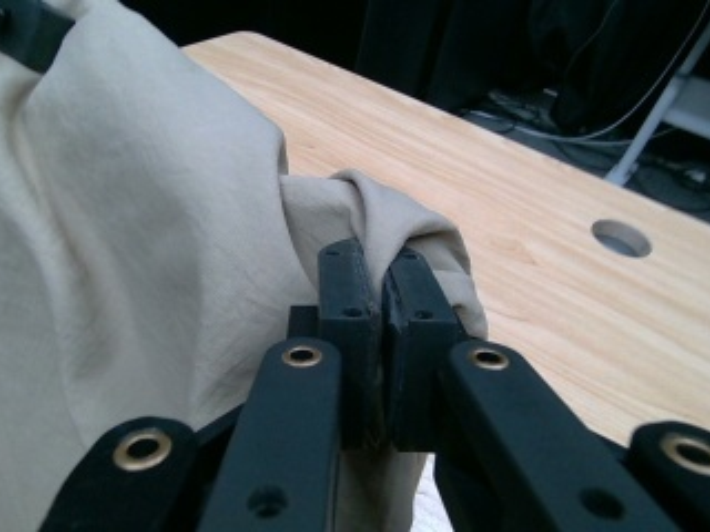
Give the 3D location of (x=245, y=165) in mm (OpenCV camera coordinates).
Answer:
(-25, -23, 107)

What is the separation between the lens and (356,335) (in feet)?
0.249

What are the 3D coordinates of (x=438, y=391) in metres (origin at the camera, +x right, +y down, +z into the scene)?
(0.013, 0.020, 0.076)

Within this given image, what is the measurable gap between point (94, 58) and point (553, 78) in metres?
2.177

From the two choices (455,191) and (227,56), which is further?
(227,56)

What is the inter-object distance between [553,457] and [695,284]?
421 mm

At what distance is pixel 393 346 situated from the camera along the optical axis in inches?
3.16

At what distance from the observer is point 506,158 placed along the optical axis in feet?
1.651

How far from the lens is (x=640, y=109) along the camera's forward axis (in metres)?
1.845

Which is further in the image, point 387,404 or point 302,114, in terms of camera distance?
point 302,114

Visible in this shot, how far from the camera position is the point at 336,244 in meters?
0.099

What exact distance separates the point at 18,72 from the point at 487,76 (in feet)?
6.658

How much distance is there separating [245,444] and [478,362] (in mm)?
35

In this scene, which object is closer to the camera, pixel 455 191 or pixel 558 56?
pixel 455 191

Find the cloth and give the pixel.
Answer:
[80,256]

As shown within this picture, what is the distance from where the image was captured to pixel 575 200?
0.462 m

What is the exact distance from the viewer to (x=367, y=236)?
3.87 inches

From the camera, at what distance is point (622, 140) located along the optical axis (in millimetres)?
1930
